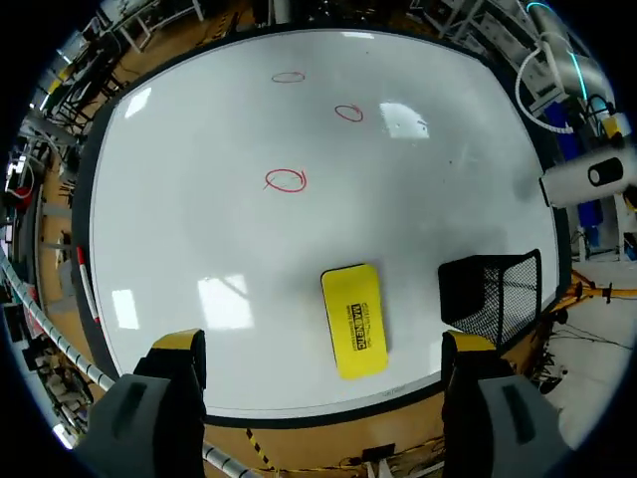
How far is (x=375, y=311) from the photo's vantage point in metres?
0.177

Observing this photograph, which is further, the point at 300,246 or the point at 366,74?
the point at 366,74

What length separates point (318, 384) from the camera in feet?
0.641

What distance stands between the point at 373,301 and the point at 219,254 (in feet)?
0.522

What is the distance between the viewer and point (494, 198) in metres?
0.224

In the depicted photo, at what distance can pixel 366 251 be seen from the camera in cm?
20.8

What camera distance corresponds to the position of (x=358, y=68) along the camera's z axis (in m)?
0.225

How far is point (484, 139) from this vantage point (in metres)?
0.230

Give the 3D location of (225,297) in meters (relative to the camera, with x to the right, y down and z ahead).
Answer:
(-0.102, 0.055, 0.197)

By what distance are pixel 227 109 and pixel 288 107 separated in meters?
0.082

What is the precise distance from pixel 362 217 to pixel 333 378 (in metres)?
0.178

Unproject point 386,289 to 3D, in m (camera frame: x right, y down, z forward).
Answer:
(0.065, 0.047, 0.207)

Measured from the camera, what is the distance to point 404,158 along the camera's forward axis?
0.218 meters

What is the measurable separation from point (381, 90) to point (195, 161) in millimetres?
260

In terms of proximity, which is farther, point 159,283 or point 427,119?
point 427,119

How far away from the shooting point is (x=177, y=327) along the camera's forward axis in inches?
7.47
